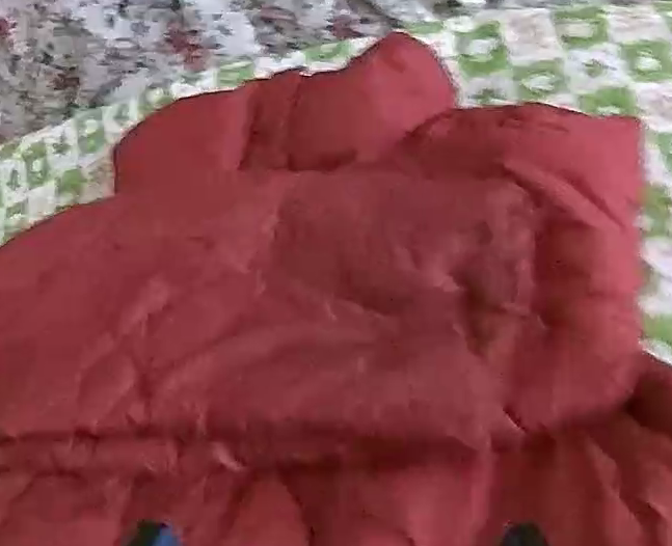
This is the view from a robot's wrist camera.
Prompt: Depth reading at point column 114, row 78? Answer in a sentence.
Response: Point column 114, row 78 has a depth from the camera of 568 millimeters.

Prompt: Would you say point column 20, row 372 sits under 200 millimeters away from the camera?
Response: no

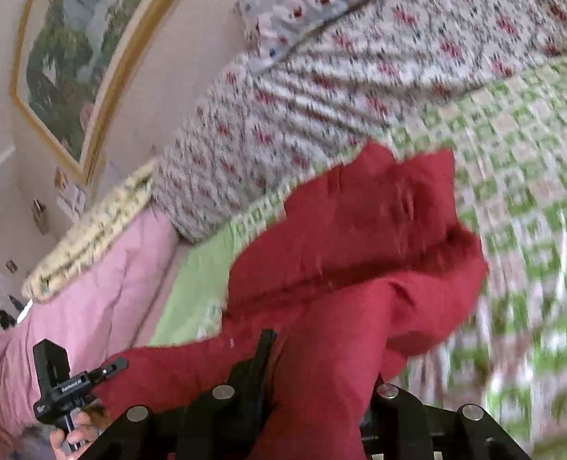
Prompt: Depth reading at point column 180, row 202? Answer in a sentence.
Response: Point column 180, row 202 has a depth from the camera of 945 millimeters.

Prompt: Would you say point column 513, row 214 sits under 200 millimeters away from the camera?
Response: no

